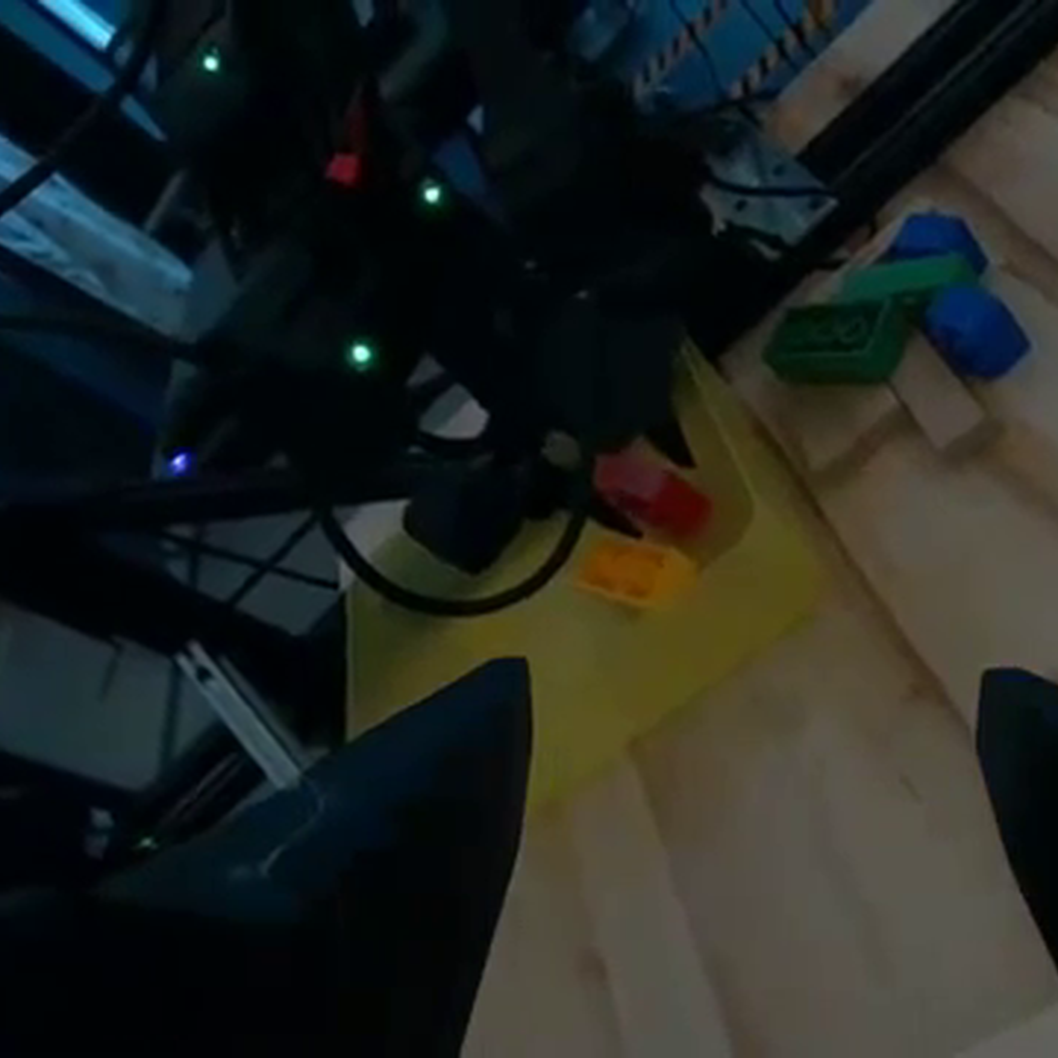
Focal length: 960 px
To push the orange block at pixel [639, 574] toward the small blue block at pixel [971, 324], which side of the orange block at pixel [639, 574] does my hand go on, right or left, from the camera's view? -> Left.
If the orange block at pixel [639, 574] is handed over to where the small blue block at pixel [971, 324] sits, which way does it travel in the image, left or right? -> Right.
